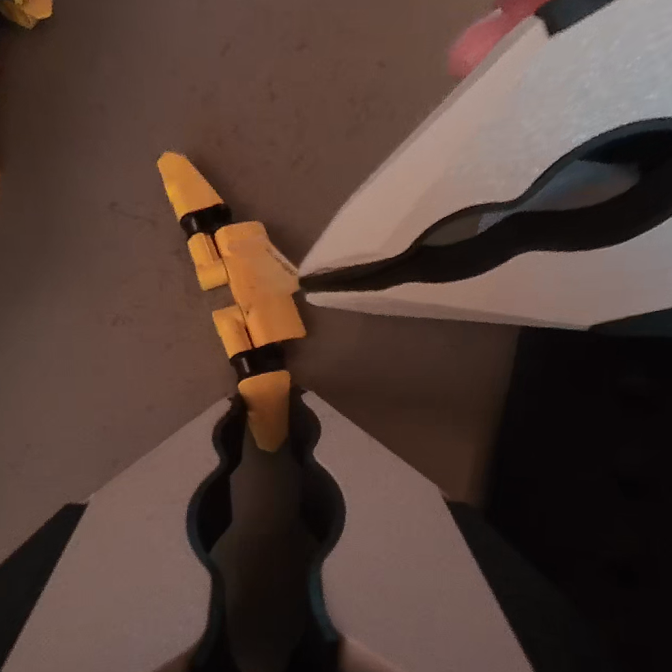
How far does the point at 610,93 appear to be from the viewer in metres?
0.11

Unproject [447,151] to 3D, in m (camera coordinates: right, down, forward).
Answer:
(0.020, -0.032, 0.115)

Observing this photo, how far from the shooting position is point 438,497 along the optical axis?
96 millimetres

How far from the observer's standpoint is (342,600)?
72 millimetres

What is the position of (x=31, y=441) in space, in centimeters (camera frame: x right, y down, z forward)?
(-8.4, 2.9, 14.0)

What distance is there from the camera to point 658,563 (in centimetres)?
12.7

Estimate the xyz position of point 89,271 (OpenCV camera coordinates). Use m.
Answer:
(-0.075, -0.018, 0.166)

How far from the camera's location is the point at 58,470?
0.14 meters

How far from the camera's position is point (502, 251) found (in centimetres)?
12.6

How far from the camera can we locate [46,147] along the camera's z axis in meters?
0.18

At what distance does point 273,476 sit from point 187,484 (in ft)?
0.18

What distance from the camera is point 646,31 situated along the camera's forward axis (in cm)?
10.3

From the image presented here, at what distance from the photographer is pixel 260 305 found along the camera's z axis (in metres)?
0.16
